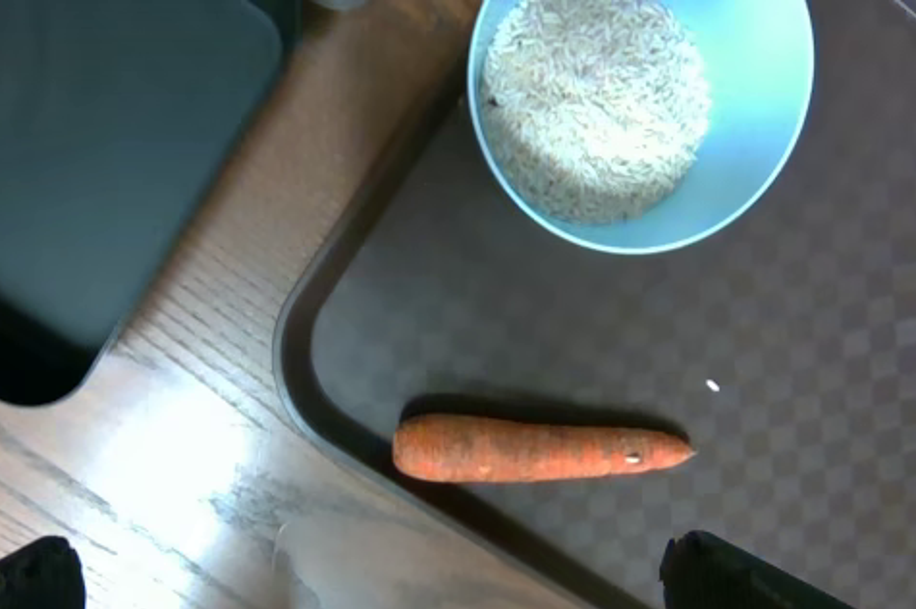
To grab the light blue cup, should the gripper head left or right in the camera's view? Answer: Right.
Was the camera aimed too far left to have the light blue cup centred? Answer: Yes.
